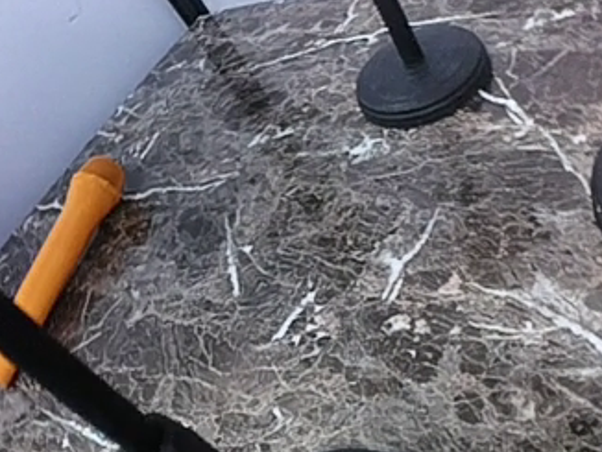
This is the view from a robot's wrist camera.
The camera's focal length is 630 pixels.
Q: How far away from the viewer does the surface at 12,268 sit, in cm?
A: about 60.6 centimeters
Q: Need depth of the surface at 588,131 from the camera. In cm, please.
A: about 36.7 centimeters
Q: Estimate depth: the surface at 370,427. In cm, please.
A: about 31.0 centimeters
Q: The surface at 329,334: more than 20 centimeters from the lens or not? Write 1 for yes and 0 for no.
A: 1
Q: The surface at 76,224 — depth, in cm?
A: about 53.6 centimeters
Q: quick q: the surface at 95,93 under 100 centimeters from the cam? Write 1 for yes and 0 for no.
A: 1
